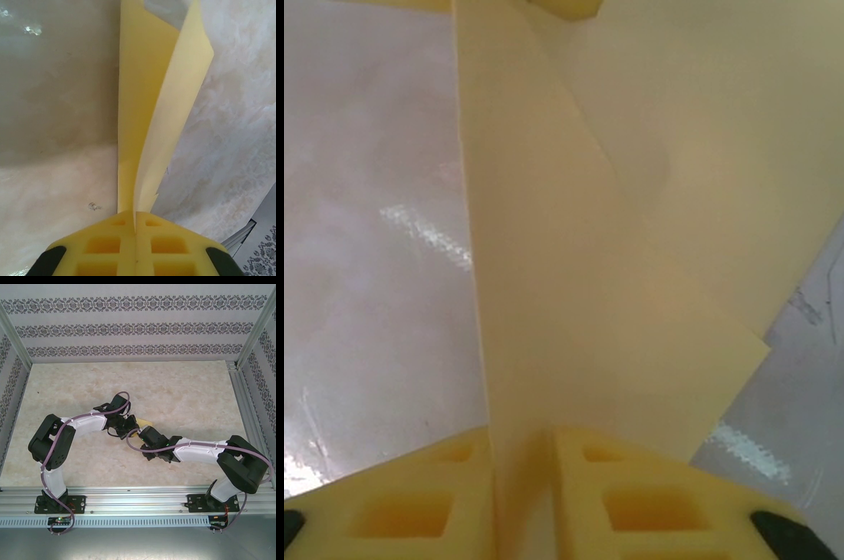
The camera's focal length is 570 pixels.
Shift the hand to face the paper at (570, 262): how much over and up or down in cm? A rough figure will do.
1 centimetre to the right, 2 centimetres up
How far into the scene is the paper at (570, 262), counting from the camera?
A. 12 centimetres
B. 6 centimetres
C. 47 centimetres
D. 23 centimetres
A.
